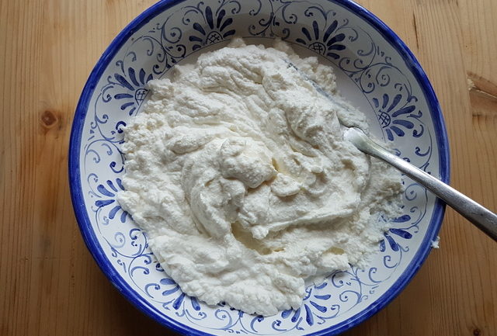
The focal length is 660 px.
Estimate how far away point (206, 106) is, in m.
0.432
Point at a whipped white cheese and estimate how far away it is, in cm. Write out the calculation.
Position in the image: (253, 178)
Opposite edges: (162, 81), (335, 269)
Size in pixels = sqrt((335 - 162)**2 + (269 - 81)**2) = 255 px
Real size ~ 16.5 cm
Depth = focal length * real size / size in pixels = 660 * 16.5 / 255 = 42.7 cm
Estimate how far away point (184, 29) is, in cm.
44.4
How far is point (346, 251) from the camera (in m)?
0.429
